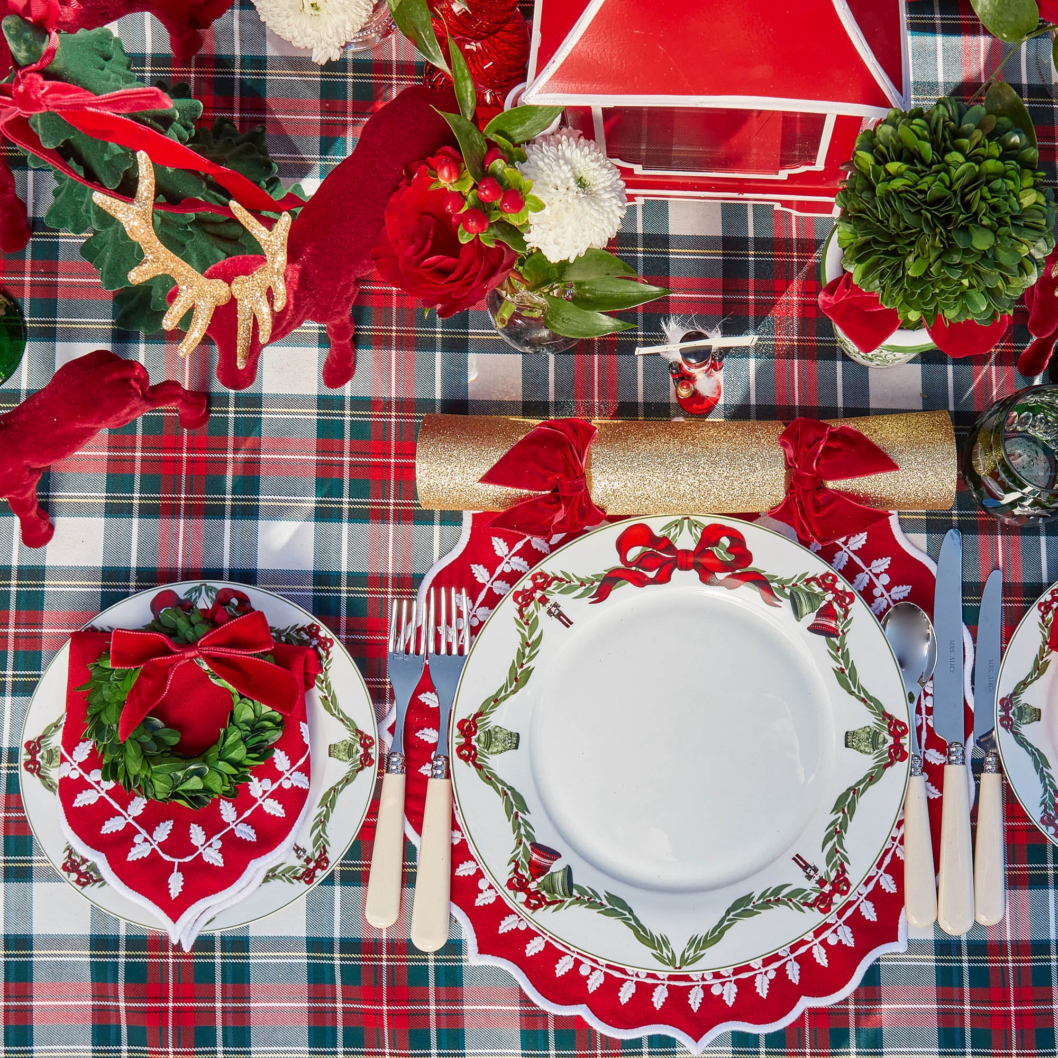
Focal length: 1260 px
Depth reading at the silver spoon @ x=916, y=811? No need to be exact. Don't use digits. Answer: seven hundred thirty-eight millimetres
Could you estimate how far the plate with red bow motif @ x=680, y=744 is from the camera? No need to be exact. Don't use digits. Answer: seven hundred fifty millimetres
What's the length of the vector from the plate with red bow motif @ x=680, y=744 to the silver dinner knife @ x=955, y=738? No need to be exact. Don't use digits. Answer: one hundred fifty-nine millimetres
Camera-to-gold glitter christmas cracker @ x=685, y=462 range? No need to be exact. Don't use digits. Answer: seven hundred twenty millimetres
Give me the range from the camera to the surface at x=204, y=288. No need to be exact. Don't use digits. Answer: six hundred thirty-seven millimetres
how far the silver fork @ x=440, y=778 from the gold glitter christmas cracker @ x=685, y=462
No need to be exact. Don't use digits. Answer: two hundred thirty-four millimetres
